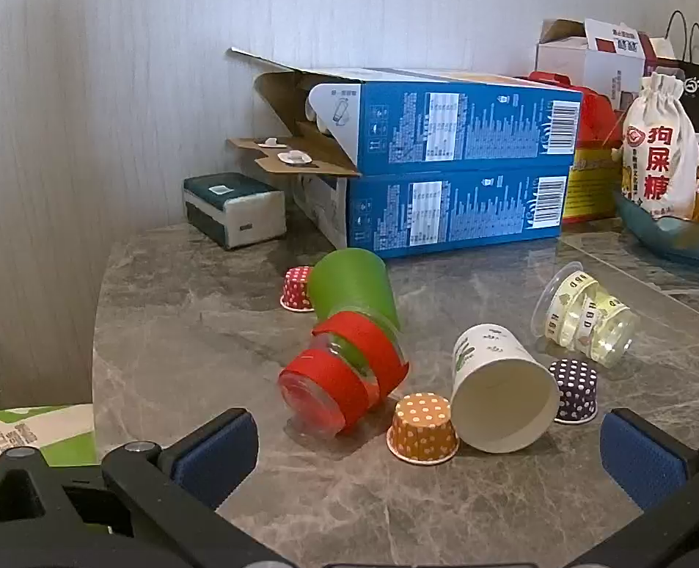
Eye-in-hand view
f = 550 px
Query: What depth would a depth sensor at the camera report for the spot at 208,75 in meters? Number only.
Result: 0.714
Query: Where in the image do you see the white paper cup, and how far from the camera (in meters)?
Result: 502,385, 0.327 m
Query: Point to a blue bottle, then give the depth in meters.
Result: Blue bottle not visible.
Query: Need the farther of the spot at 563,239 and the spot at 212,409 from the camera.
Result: spot at 563,239
